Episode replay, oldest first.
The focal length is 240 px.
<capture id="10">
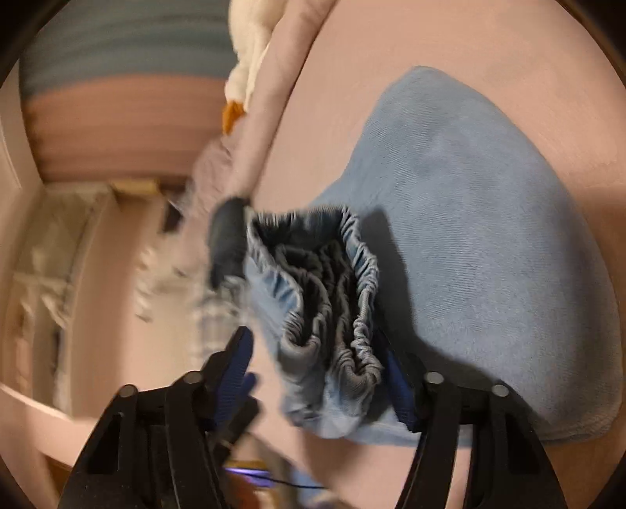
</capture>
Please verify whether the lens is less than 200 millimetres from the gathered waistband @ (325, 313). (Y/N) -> Y
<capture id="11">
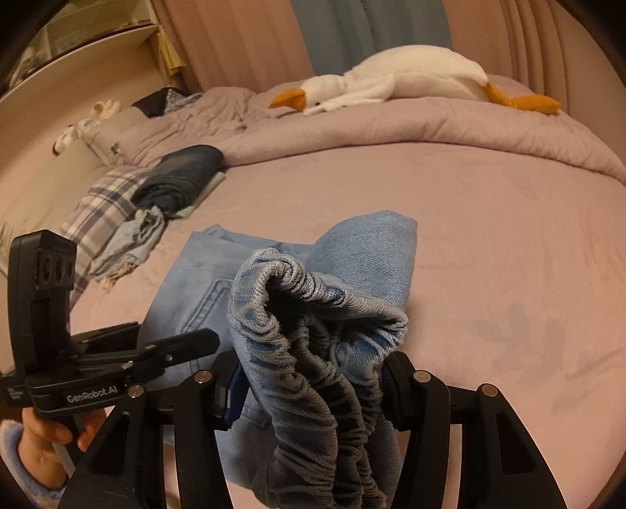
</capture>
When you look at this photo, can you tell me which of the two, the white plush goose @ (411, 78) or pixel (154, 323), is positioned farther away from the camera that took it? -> white plush goose @ (411, 78)
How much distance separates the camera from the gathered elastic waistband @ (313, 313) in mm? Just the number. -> 93
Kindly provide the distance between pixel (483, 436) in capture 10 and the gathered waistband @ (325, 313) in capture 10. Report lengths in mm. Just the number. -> 83
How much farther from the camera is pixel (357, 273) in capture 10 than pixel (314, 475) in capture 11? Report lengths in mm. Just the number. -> 53
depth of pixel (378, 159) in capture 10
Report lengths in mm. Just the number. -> 136
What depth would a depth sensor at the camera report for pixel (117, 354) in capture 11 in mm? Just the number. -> 94
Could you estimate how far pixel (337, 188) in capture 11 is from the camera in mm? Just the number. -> 361
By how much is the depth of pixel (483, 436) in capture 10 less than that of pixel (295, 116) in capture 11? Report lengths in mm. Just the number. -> 504
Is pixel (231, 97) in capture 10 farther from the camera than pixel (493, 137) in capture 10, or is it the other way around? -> pixel (231, 97) in capture 10
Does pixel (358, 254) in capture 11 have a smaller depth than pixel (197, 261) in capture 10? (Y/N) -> Y
